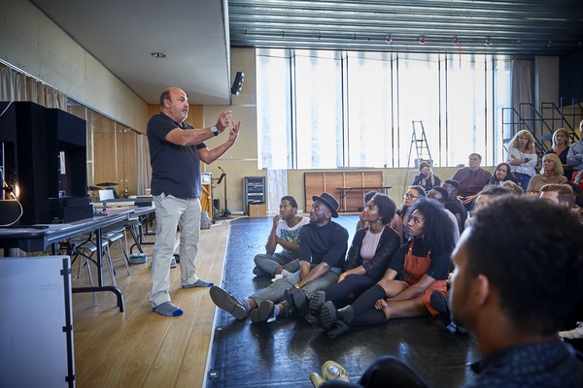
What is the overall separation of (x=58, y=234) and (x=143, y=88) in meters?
7.58

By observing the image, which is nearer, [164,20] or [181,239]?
[181,239]

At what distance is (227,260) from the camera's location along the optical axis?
4.68 meters

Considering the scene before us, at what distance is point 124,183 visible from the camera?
8.30 meters

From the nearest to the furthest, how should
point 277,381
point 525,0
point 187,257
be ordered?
point 277,381, point 187,257, point 525,0

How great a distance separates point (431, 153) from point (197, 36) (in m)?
8.17

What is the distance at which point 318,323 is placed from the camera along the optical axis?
7.80 ft

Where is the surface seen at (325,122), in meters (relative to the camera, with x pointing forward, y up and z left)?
(11.24, 2.00, -0.97)

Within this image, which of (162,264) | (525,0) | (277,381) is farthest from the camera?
(525,0)

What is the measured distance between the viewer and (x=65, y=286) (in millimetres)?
1553

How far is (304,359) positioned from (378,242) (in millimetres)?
1184

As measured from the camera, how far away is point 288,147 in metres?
11.1

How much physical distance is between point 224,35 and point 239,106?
4866mm

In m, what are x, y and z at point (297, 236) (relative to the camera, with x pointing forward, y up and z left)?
(3.82, -0.40, -0.06)

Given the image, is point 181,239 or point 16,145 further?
point 181,239

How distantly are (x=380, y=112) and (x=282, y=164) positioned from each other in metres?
3.20

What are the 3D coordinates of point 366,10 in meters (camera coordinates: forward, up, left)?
(8.32, 3.82, -1.56)

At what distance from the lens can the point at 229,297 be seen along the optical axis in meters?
2.57

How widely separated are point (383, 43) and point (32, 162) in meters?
10.0

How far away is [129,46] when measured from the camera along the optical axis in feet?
19.5

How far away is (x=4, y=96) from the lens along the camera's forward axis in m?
3.87

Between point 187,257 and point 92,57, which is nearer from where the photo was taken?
point 187,257

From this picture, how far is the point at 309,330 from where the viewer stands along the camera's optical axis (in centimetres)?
241
